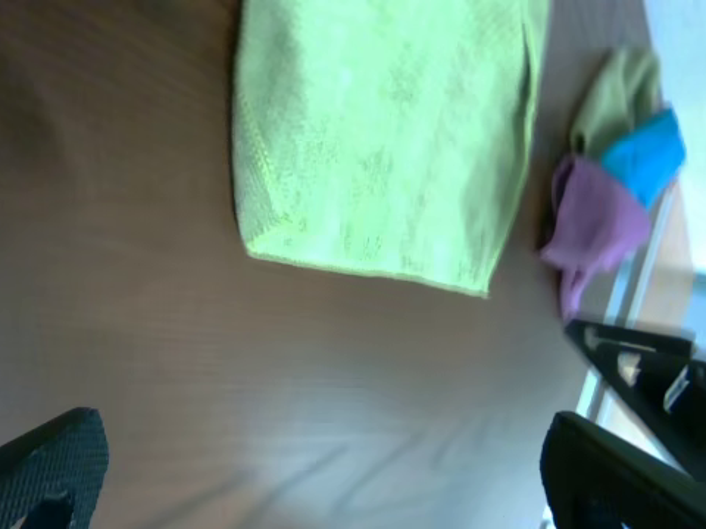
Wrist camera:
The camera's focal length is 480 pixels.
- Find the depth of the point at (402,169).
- 11.3 inches
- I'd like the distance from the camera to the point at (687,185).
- 47.0 inches
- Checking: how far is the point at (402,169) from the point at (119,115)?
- 6.8 inches
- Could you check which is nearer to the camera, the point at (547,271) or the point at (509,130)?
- the point at (509,130)
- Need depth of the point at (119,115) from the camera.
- 5.9 inches
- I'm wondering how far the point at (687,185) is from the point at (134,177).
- 53.7 inches
